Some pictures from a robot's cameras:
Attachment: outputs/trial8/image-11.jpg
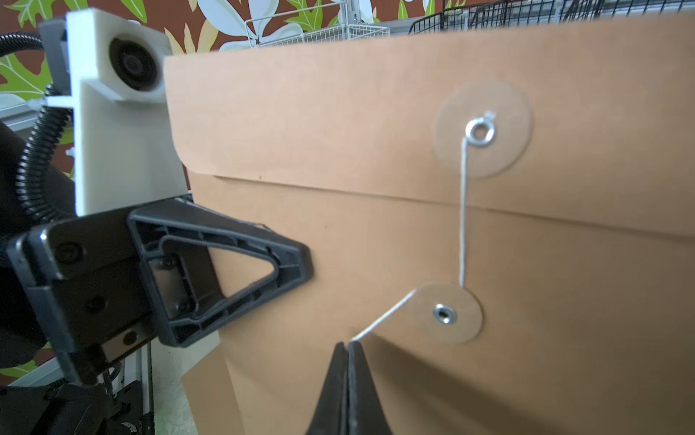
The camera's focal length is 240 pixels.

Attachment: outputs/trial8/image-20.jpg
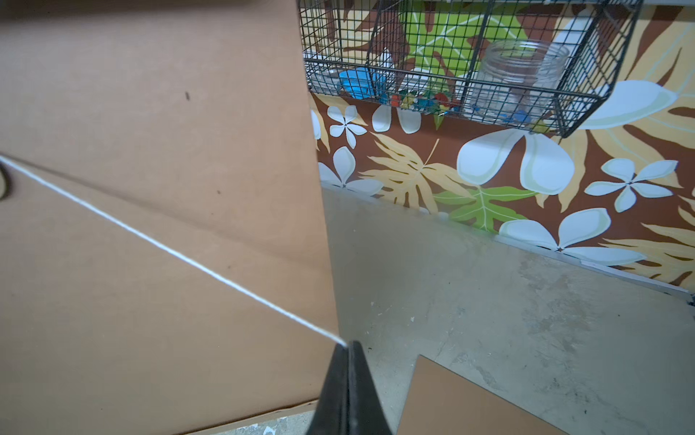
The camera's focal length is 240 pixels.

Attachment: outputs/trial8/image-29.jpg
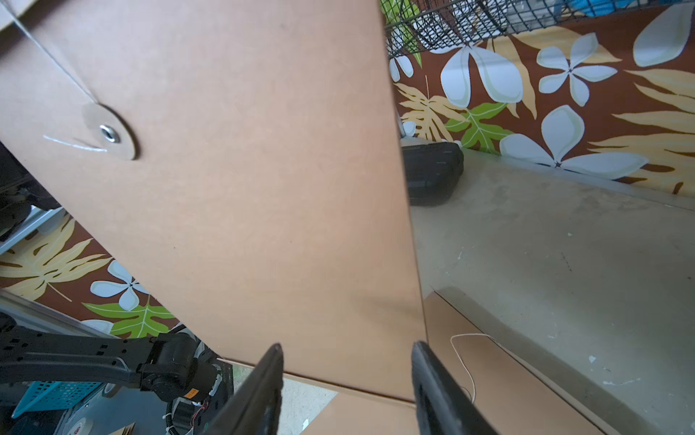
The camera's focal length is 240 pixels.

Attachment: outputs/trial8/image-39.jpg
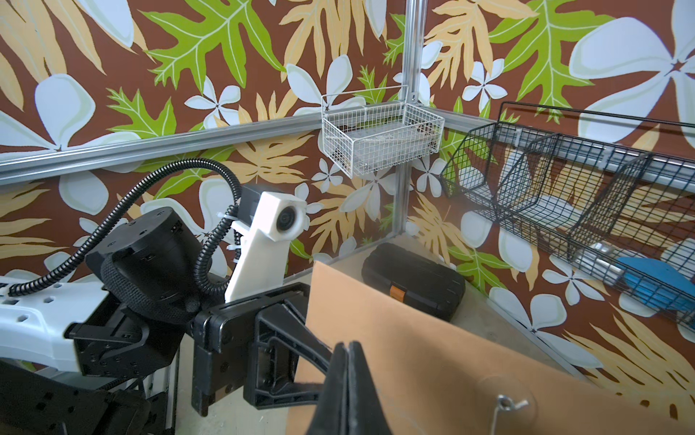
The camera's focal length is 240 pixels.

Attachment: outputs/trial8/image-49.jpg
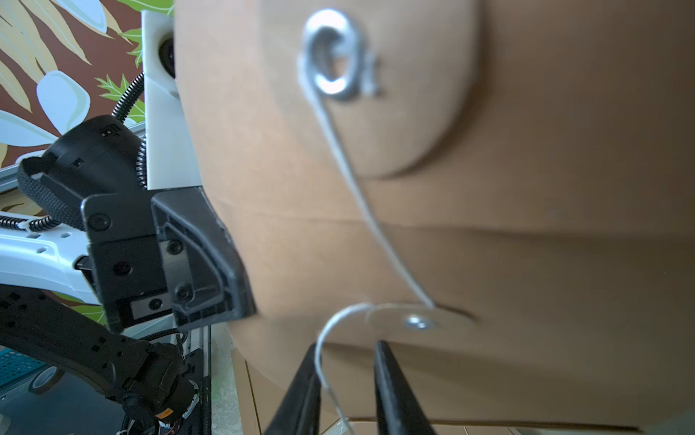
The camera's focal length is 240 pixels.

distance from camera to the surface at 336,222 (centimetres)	6.1
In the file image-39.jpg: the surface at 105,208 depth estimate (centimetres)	47.9
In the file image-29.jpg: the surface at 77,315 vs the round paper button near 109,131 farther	surface at 77,315
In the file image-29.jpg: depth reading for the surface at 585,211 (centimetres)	37.9
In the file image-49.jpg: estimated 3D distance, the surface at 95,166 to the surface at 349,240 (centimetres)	19.8
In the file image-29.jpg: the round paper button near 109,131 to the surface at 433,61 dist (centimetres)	61.1
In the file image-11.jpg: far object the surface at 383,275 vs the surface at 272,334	surface at 272,334
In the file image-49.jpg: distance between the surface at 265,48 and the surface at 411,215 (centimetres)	4.5
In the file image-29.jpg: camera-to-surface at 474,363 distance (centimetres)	32.3
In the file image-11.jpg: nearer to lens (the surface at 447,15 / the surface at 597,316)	surface at 597,316
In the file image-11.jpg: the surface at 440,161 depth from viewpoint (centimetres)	6.9
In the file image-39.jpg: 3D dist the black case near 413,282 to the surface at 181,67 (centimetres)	64.1
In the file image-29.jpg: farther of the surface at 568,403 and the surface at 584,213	surface at 584,213
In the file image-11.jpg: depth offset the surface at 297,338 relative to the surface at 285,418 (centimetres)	-2.8
